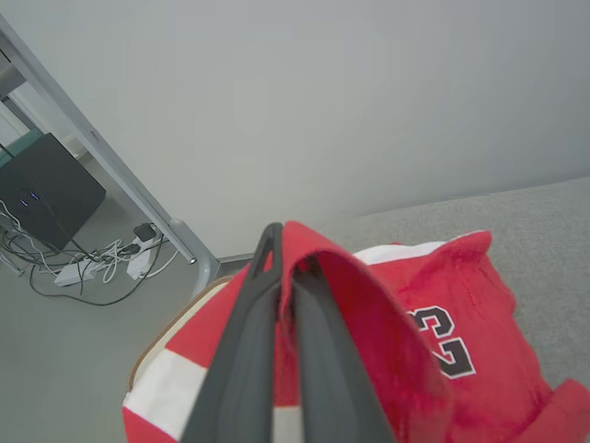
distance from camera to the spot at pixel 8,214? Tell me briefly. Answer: Estimated at 127.2 cm.
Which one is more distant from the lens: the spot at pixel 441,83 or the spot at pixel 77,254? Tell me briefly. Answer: The spot at pixel 77,254 is the farther one.
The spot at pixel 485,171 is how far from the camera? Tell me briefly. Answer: Maybe 52.2 cm.
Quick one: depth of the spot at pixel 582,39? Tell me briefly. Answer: I'd say 36.7 cm.
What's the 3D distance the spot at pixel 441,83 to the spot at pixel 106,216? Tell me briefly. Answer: My estimate is 164.7 cm.
